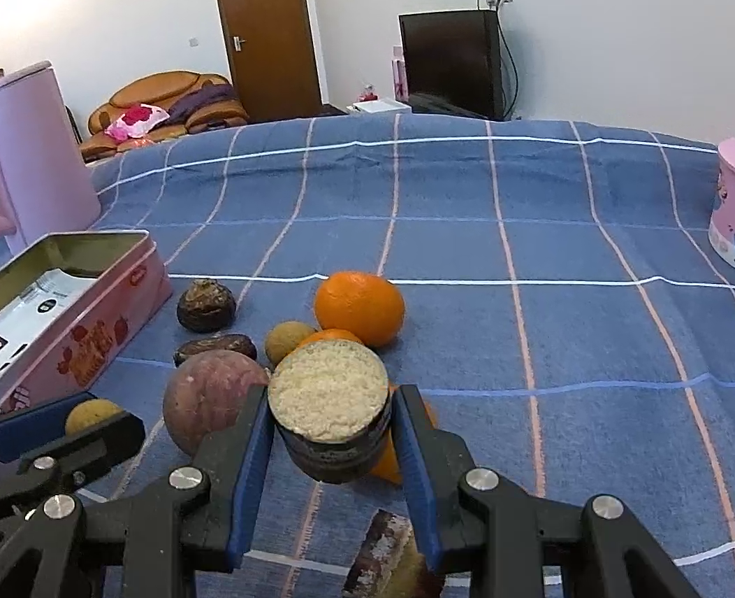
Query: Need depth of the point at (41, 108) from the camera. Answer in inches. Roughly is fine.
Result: 13 in
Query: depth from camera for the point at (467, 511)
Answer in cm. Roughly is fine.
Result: 7 cm
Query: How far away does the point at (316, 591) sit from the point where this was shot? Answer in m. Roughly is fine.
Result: 0.13 m
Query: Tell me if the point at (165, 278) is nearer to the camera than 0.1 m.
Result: no
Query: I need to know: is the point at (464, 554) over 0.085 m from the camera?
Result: no
